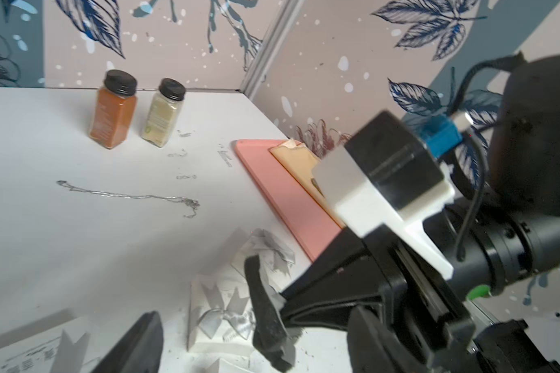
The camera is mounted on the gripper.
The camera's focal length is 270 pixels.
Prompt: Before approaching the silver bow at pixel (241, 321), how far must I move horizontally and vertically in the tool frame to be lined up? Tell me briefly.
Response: Move 1.5 centimeters left and 20.2 centimeters down.

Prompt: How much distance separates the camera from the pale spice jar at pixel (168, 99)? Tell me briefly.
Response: Maybe 44.3 centimeters.

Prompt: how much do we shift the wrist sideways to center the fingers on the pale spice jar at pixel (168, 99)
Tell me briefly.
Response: It comes to 13.9 centimeters left.

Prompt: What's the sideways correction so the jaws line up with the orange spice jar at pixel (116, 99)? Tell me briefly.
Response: It comes to 19.4 centimeters left.

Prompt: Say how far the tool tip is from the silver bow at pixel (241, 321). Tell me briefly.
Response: 24.8 centimeters away.

